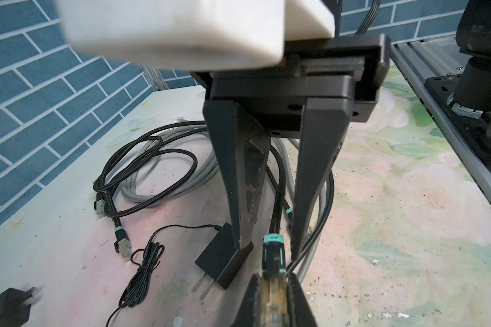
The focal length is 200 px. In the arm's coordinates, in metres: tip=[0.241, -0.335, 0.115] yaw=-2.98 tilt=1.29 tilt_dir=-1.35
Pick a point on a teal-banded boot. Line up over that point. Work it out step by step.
Teal-banded boot: pixel (273, 254)
Spot straight below the gripper: (270, 282)
Gap right in the picture ≈ 0.003 m
Gap up in the picture ≈ 0.010 m
Picture right, in the arm's axes = (cos(yaw), sin(yaw)) = (cos(-2.98), sin(-2.98)) = (-0.987, -0.161)
Picture up, in the arm's axes = (-sin(yaw), cos(yaw)) = (0.161, -0.987)
Move = gap right · picture right + gap up · picture up = 0.003 · (-0.987, -0.161) + 0.010 · (0.161, -0.987) = (-0.001, -0.010) m
Target = tip + move = (0.241, -0.335) + (-0.001, -0.010) = (0.240, -0.345) m
Length of the move = √((-0.001)² + (-0.010)²) = 0.010 m
Already lined up (within 0.02 m)? 0.010 < 0.02, so yes
